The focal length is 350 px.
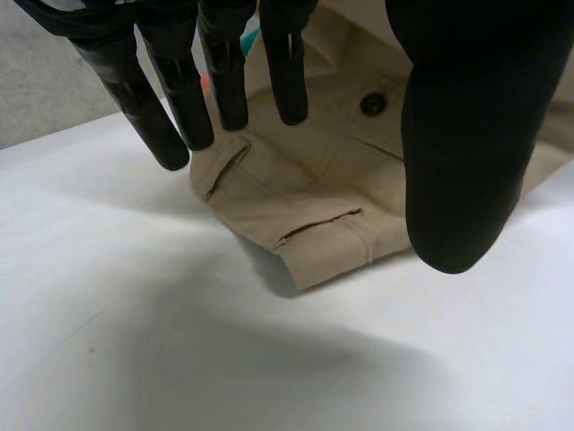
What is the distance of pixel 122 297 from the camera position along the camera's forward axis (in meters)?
0.191

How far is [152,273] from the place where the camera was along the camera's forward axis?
0.208 meters

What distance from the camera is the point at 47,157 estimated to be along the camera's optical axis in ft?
1.542

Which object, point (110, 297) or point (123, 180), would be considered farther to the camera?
point (123, 180)

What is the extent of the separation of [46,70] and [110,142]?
27.3 cm

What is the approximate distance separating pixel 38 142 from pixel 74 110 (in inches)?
4.55

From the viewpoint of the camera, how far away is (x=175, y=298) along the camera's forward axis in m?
0.187

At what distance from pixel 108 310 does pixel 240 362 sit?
82mm

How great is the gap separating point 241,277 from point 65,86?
0.654 metres

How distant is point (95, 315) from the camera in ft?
0.590

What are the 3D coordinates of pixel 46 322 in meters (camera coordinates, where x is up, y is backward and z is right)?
(-0.053, -0.179, -0.124)

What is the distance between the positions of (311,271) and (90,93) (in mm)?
704

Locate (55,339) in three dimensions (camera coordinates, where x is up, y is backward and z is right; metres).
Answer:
(-0.058, -0.167, -0.112)

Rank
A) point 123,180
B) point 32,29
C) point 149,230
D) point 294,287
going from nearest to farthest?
point 294,287
point 149,230
point 123,180
point 32,29

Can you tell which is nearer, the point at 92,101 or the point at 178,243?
the point at 178,243

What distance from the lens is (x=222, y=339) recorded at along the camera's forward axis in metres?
0.160

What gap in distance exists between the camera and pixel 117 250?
23.4 centimetres

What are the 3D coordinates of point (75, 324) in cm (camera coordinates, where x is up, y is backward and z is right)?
(-5.3, -17.5, -10.6)

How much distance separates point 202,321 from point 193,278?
3.6 cm

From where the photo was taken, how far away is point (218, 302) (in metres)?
0.182

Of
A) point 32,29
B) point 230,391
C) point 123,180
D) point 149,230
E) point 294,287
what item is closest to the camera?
point 230,391

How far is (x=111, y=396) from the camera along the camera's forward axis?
0.138 metres

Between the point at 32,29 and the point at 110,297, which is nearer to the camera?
the point at 110,297
